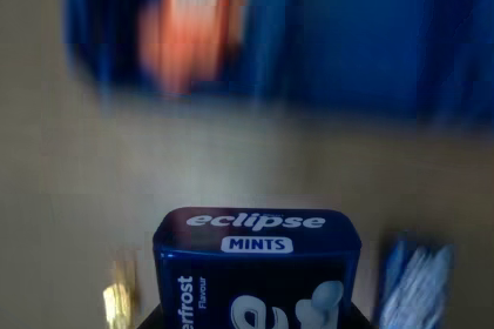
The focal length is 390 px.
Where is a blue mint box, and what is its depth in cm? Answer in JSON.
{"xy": [257, 266], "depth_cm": 6.1}
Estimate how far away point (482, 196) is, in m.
0.247
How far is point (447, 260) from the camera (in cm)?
22.7
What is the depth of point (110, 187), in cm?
26.2
